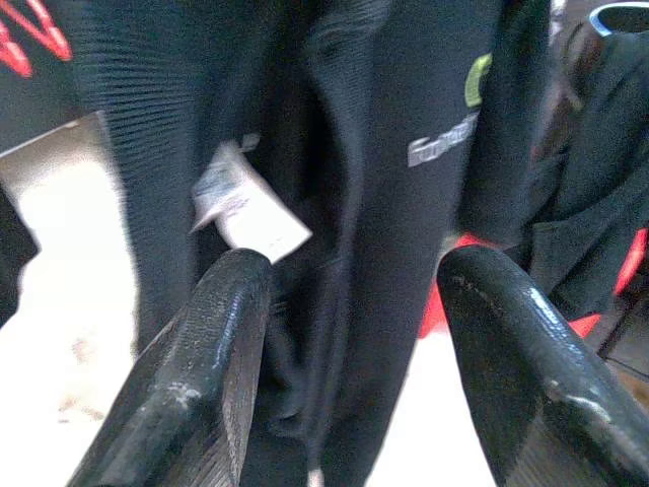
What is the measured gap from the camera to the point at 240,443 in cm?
6.9

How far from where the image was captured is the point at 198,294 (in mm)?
73

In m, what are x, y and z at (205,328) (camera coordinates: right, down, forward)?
(-0.020, 0.013, 0.064)

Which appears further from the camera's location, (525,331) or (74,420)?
(74,420)

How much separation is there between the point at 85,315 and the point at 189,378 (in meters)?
1.09

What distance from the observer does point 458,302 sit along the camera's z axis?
88 mm

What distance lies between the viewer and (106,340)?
0.94 meters

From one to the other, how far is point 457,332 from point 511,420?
24 millimetres

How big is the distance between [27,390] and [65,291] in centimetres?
24.5

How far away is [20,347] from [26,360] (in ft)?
0.13

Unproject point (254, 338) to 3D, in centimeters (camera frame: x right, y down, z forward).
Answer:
(-1.4, 1.8, 7.7)

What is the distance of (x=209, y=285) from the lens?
0.08 metres

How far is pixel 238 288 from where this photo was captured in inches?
2.98

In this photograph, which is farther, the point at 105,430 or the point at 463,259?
the point at 463,259

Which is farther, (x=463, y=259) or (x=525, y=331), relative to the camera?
(x=463, y=259)

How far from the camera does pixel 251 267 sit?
86mm

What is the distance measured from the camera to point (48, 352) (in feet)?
3.00
